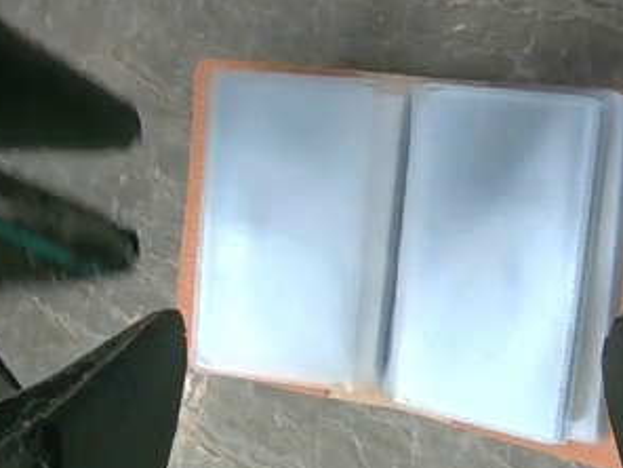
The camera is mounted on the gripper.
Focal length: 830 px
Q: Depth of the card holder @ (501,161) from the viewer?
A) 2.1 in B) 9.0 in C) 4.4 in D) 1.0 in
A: B
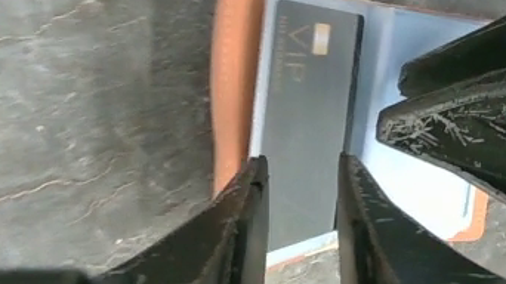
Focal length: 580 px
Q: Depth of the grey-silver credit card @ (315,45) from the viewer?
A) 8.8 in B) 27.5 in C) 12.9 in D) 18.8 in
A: A
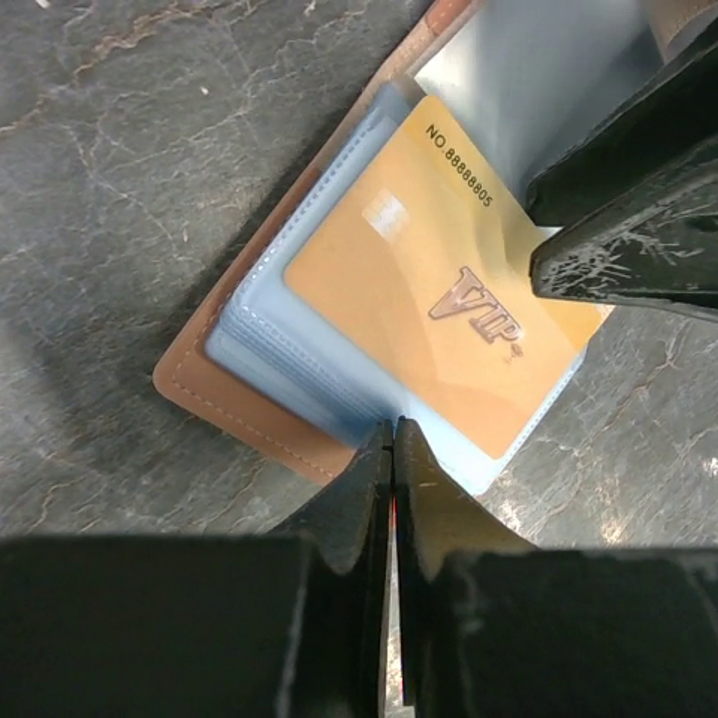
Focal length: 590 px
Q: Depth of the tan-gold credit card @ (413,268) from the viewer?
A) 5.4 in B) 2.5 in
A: A
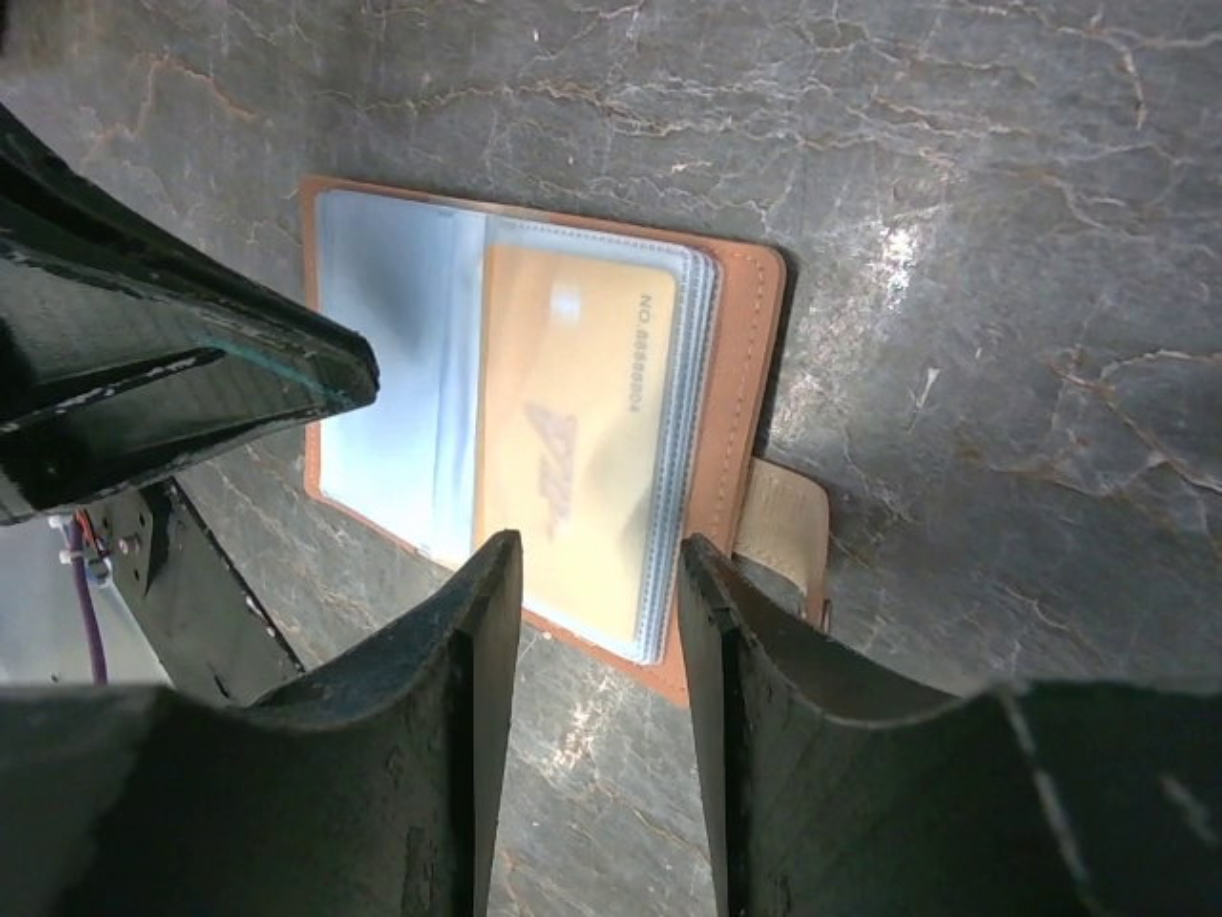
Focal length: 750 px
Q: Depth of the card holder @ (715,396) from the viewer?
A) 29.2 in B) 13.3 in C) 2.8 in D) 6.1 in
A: D
